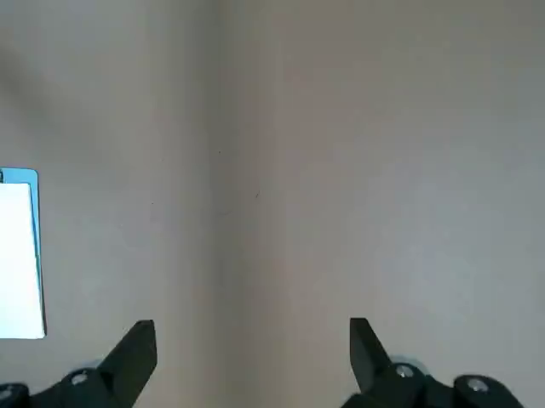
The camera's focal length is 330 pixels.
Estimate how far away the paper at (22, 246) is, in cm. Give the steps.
True size ~ 29.4 cm
Endpoints: (22, 184), (22, 337)
Size in pixels = 337 - 184 = 153 px
Distance = focal length * true size / size in pixels = 330 * 29.4 / 153 = 63.4 cm
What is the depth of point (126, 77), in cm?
57.6
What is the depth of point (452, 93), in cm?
56.2
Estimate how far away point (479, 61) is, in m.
0.56
